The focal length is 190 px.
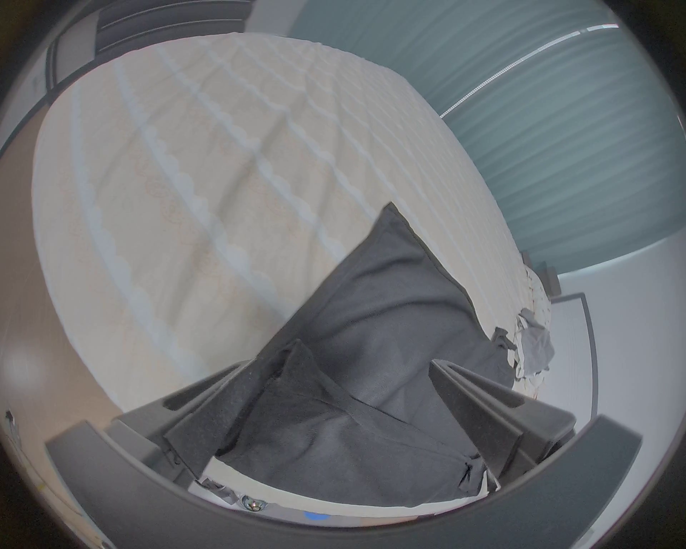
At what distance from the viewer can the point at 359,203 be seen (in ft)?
0.699

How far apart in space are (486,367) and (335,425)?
1.187 ft

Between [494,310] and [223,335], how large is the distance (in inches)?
22.27

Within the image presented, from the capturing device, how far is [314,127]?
8.14 inches

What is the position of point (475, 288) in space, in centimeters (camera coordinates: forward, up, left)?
(34.7, -3.0, -28.7)

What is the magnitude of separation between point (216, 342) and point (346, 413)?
0.116 m

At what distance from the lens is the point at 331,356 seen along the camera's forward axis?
14.6cm

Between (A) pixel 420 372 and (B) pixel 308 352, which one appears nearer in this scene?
(B) pixel 308 352

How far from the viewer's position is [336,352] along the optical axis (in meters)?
0.149

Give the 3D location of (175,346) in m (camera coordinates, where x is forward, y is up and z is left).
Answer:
(0.093, -0.048, 0.110)

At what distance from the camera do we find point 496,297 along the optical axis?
42.7 centimetres

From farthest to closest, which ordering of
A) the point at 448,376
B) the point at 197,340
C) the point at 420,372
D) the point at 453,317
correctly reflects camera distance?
the point at 453,317
the point at 420,372
the point at 197,340
the point at 448,376

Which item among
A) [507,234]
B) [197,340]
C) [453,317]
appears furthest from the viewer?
[507,234]

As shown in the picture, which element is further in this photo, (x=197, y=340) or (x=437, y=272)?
(x=437, y=272)

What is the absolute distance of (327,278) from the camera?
16.6 cm

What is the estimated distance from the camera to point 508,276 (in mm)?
577

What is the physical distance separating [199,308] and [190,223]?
0.210 feet

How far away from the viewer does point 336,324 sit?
15.5 cm

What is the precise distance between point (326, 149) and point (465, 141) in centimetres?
145.3

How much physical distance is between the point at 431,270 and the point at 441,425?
8.85 inches

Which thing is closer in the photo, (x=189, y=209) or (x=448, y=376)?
(x=448, y=376)

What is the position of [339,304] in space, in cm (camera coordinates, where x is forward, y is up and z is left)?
(16.2, -2.6, 0.2)

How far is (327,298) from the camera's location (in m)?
0.157
